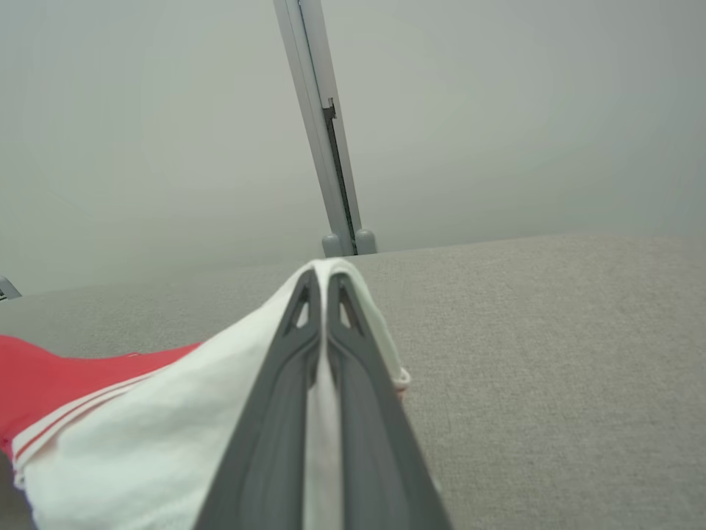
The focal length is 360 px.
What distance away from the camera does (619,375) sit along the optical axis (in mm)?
260

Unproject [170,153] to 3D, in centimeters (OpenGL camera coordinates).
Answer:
(-35.4, 21.7, -66.8)

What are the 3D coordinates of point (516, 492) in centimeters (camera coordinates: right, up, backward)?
(9.4, -13.1, -21.0)

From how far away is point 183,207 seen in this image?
735mm

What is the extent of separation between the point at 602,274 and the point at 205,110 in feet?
2.073

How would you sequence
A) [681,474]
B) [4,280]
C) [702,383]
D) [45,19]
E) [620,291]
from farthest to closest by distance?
[4,280] → [45,19] → [620,291] → [702,383] → [681,474]

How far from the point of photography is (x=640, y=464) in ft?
0.697

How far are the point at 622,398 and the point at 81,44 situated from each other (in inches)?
33.96

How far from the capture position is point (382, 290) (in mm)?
381

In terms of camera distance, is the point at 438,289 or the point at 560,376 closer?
the point at 560,376

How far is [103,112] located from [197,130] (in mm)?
189

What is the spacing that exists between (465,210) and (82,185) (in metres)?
0.799

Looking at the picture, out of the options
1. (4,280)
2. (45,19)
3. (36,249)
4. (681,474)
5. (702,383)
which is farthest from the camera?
(4,280)

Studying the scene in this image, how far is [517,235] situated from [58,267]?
1098mm

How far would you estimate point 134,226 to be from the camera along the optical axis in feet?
2.544

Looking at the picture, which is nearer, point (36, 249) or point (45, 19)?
point (45, 19)

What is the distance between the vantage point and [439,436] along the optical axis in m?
0.243

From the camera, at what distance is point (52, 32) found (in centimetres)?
56.0

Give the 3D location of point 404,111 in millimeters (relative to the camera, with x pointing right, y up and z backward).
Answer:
(84, 253, -594)

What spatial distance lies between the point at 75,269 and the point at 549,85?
1101 millimetres

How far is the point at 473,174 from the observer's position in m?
0.643

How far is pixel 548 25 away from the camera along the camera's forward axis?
1.660 ft
